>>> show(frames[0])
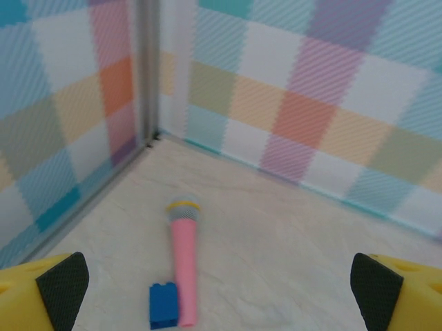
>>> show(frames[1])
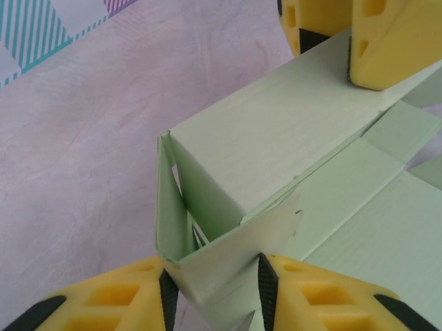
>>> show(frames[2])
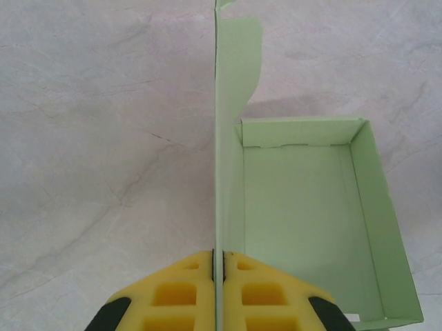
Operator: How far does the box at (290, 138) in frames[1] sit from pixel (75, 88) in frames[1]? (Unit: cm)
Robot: Approx. 28.7 centimeters
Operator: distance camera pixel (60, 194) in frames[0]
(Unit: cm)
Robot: Approx. 42.9 centimeters
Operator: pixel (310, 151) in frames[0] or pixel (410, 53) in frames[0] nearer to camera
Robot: Pixel (410, 53) in frames[0]
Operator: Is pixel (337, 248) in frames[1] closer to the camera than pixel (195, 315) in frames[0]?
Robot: Yes
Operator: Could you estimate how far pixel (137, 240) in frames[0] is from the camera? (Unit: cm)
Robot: Approx. 39.4 centimeters
